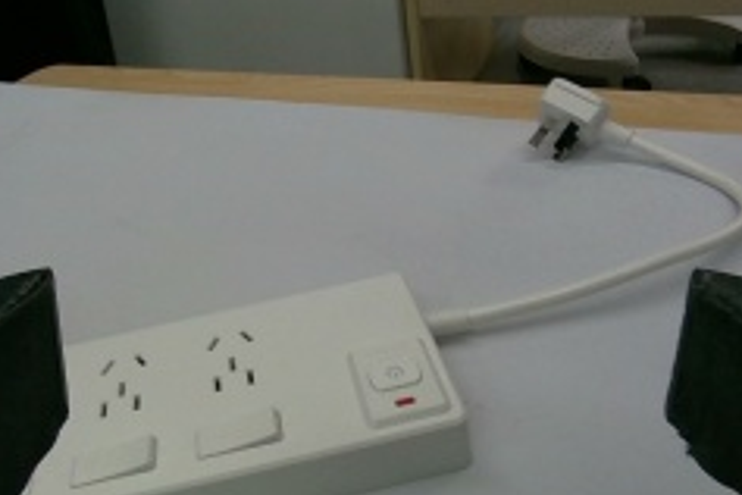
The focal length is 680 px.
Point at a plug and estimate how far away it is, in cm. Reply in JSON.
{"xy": [574, 117], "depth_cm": 36.9}
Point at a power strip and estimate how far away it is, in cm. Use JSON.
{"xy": [264, 408], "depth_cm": 23.7}
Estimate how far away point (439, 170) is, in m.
0.400
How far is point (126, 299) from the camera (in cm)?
34.9
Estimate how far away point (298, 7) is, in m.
1.616
